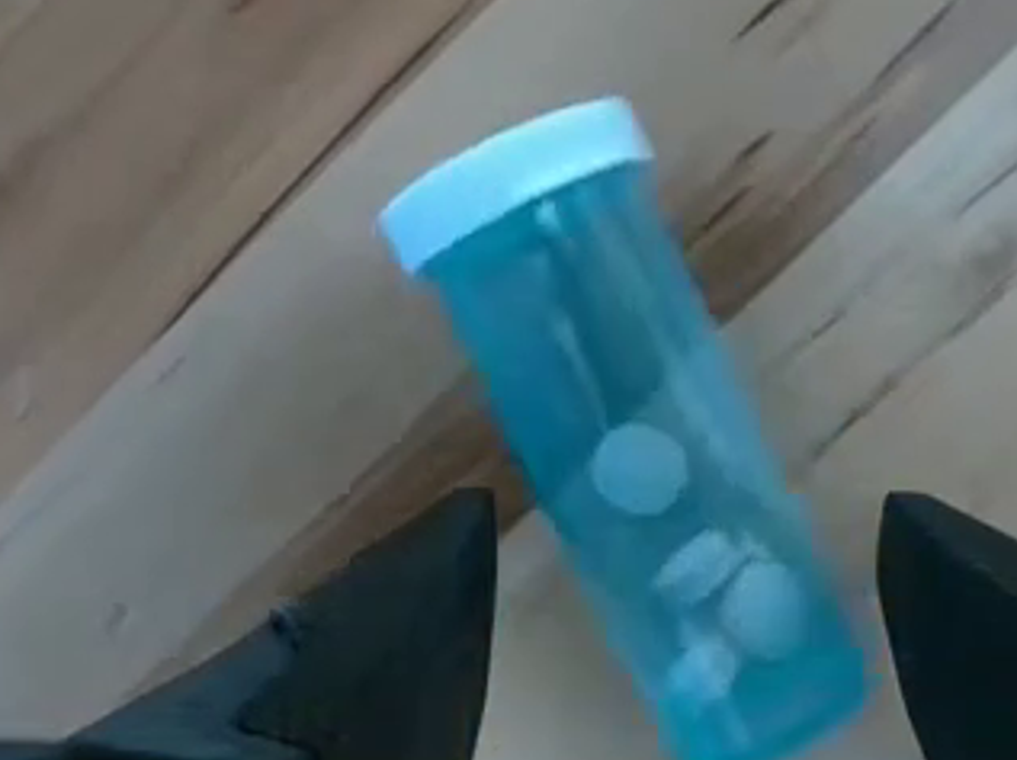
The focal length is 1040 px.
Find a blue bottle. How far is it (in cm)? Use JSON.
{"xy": [636, 489], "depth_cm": 10.3}
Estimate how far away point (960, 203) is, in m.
0.12
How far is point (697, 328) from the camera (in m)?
0.11
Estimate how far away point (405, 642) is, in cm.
7.1
